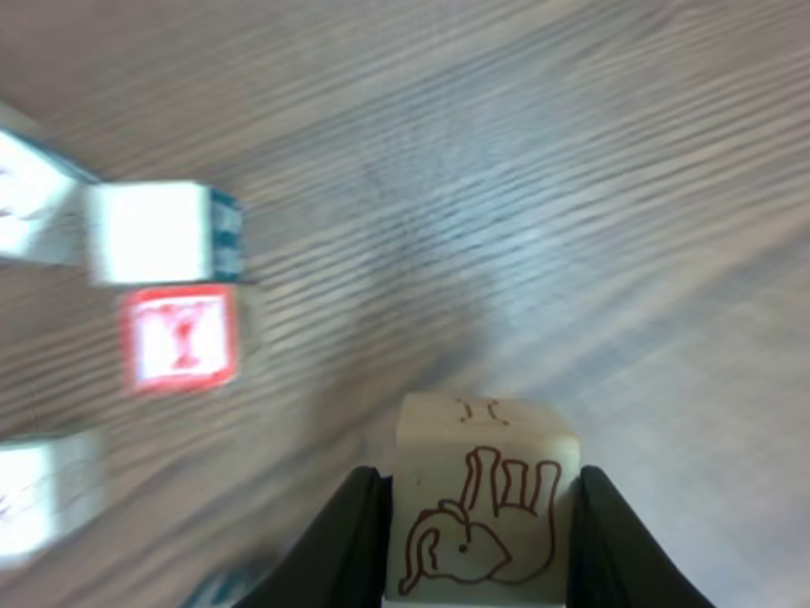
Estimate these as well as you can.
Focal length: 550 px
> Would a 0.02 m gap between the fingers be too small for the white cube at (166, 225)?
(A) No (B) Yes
B
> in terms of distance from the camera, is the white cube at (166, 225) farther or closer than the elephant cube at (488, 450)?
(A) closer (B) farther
B
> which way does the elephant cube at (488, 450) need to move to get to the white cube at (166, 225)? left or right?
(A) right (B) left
B
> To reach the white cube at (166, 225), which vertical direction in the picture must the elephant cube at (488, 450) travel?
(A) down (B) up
B
